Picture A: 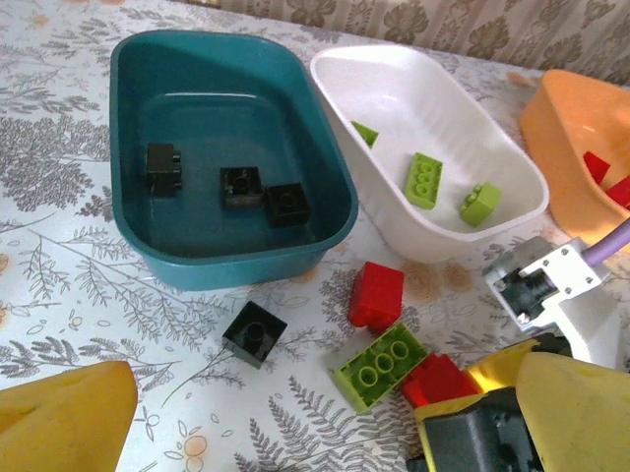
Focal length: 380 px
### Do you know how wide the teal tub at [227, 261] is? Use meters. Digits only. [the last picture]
0.164

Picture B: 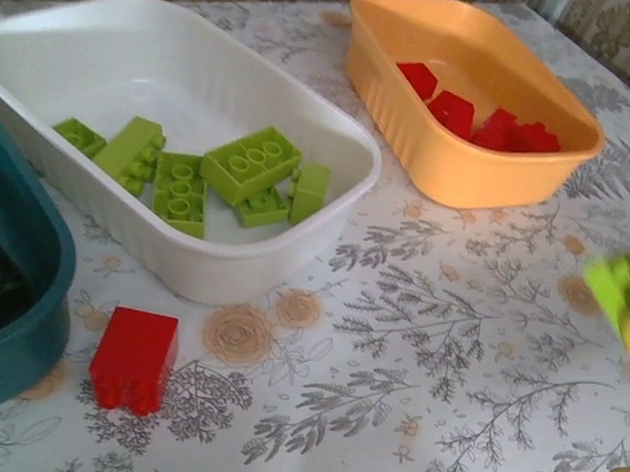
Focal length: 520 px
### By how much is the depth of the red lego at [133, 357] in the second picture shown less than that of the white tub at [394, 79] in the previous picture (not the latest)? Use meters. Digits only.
0.204

